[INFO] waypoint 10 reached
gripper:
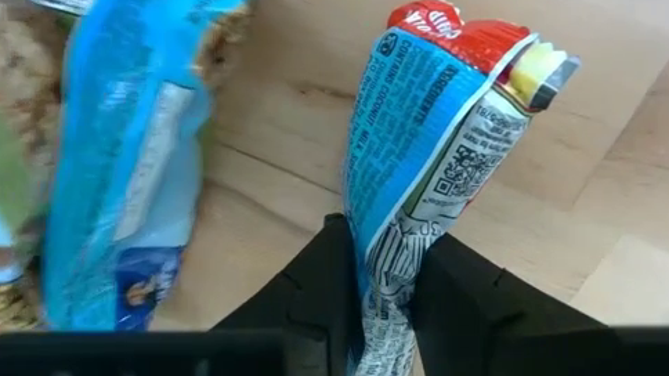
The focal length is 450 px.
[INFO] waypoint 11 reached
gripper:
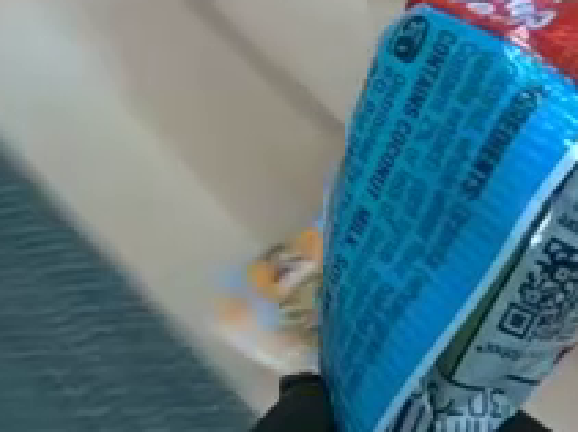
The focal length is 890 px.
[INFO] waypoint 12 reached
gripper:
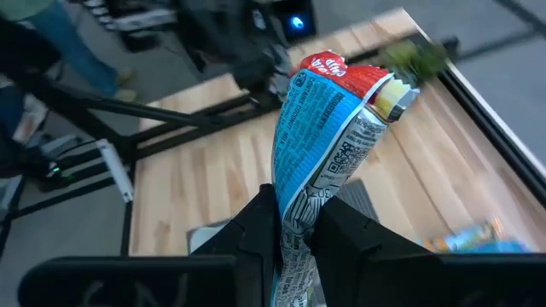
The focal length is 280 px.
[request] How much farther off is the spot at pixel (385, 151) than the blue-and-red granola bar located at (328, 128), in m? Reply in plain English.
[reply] Just about 0.454 m.
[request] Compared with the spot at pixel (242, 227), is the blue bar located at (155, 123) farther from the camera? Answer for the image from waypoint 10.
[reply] No.
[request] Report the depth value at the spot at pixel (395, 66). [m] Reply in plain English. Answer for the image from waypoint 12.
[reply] About 0.537 m.
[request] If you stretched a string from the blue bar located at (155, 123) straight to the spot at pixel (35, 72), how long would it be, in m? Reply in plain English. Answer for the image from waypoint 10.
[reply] Just about 0.032 m.
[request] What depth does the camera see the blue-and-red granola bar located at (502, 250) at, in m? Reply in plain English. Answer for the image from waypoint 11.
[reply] The depth is 0.072 m.
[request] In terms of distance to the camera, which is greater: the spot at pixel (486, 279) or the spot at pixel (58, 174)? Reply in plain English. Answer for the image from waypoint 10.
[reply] The spot at pixel (58, 174), by depth.
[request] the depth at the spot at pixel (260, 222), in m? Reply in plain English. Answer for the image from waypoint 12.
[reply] Around 0.074 m.
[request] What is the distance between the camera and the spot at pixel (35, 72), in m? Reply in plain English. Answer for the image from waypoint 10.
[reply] It's roughly 0.097 m from the lens.
